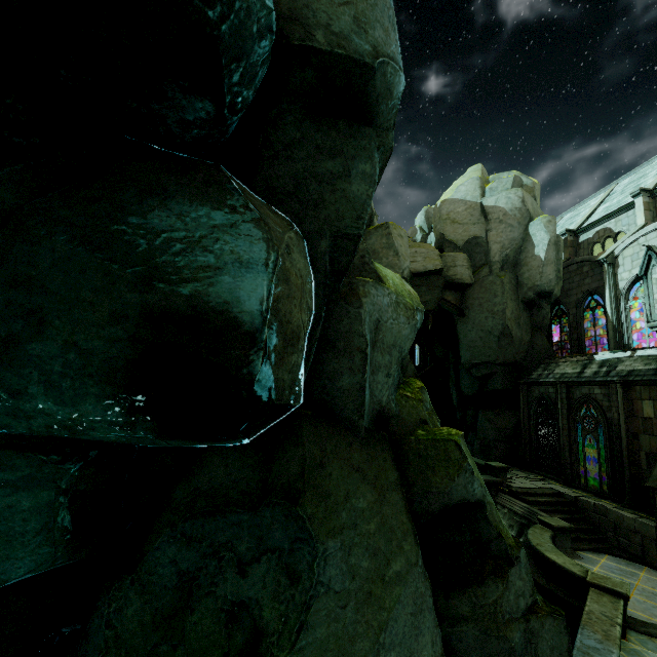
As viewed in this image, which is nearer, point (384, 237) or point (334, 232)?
point (334, 232)

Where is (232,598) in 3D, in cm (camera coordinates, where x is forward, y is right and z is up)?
(434, -127, -357)

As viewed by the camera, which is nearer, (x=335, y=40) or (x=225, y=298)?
(x=225, y=298)

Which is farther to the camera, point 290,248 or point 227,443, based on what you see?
point 227,443

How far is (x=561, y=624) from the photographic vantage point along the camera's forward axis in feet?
19.0

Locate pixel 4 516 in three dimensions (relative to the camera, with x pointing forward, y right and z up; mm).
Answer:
(3738, -3686, -2144)

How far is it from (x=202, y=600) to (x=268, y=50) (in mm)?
6623

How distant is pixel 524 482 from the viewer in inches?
715

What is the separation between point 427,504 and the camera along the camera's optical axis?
19.5 feet

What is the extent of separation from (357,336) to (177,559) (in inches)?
165

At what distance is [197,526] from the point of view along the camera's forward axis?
4656 mm

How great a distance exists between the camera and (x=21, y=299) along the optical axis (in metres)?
3.14

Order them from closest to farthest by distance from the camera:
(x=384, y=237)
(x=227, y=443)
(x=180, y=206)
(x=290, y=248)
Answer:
(x=180, y=206) → (x=290, y=248) → (x=227, y=443) → (x=384, y=237)

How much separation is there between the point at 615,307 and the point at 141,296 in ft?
85.8

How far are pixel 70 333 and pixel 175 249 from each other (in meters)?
1.23

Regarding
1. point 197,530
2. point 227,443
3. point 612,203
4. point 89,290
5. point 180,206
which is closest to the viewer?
point 89,290

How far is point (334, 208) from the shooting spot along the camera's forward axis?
5180 millimetres

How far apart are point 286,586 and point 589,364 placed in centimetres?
2104

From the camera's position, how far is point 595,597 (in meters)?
9.12

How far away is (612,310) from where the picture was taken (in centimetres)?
2048

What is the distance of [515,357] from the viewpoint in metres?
22.4

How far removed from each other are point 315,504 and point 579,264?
27300 millimetres

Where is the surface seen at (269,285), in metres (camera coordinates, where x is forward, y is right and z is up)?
(3.40, -0.61, 0.44)
